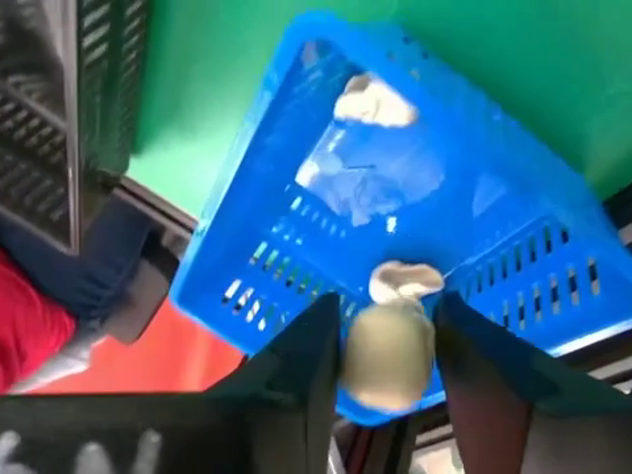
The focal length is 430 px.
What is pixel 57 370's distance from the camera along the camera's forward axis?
69.1cm

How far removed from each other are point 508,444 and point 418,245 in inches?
6.66

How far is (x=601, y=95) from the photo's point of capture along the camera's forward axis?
0.16 metres

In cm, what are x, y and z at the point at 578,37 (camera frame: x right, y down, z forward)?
(9.8, -7.5, 15.2)

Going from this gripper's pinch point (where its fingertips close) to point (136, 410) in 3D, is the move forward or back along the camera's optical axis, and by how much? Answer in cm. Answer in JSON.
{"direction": "back", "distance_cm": 7.2}

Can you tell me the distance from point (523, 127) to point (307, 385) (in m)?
0.16

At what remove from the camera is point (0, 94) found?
0.792 ft

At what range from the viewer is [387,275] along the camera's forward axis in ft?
0.74

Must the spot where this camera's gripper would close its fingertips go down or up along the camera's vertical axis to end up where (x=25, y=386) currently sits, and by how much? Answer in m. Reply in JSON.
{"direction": "down", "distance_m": 0.200}

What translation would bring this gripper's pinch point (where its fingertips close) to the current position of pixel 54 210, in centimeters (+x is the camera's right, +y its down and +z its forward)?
(-15.3, -3.3, 12.2)

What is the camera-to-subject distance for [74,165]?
0.583ft

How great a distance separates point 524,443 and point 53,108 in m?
0.28

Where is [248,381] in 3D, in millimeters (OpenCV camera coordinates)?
(-10, 21, 63)

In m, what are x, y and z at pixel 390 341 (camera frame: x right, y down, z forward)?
(0.017, 0.023, 0.094)

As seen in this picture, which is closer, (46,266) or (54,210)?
(54,210)

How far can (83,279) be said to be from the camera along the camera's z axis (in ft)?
2.00

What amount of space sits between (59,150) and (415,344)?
23.5 centimetres

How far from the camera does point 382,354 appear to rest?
0.09 m

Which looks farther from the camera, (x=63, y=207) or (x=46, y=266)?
(x=46, y=266)

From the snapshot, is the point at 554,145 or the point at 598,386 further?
the point at 554,145

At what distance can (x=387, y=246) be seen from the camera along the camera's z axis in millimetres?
238

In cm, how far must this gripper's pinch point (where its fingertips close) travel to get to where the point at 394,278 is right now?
11.9

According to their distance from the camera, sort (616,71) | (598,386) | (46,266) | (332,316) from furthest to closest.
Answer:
(46,266), (616,71), (332,316), (598,386)

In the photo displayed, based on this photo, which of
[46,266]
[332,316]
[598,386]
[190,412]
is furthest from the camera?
[46,266]

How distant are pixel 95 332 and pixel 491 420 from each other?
76.6 cm

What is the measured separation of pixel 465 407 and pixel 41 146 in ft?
0.83

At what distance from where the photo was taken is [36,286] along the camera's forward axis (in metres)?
0.60
